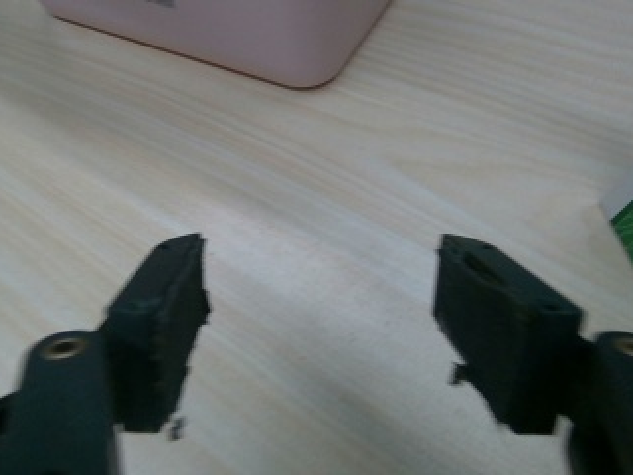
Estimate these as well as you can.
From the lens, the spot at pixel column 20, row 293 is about 161 millimeters away.
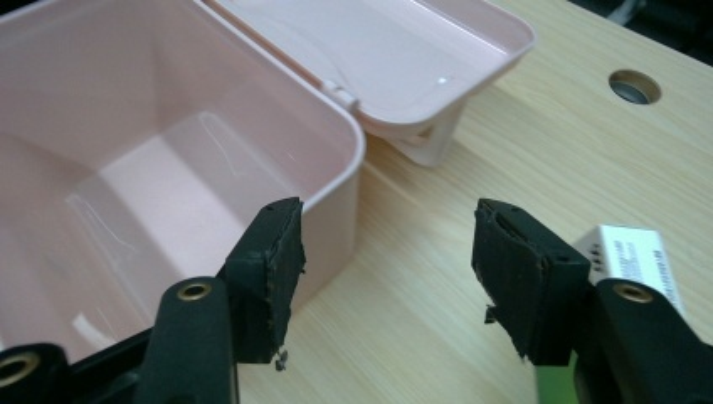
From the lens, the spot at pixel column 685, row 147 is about 328 millimeters away.
